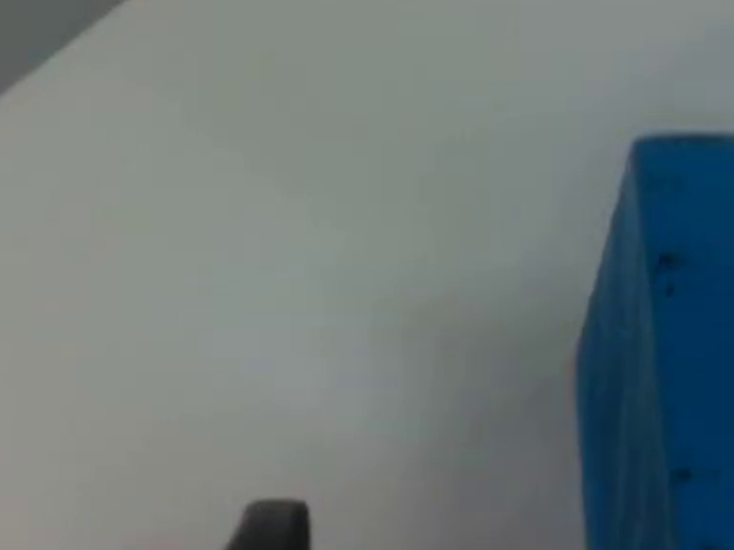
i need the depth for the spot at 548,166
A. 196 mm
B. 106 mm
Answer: A. 196 mm
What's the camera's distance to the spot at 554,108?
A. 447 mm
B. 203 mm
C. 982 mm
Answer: B. 203 mm
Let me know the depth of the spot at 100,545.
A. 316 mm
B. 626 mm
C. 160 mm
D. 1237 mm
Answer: C. 160 mm
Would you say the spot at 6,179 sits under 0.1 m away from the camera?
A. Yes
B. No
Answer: B. No
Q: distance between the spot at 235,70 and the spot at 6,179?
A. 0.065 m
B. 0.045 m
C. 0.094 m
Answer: B. 0.045 m
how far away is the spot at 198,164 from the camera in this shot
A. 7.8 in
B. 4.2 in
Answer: A. 7.8 in
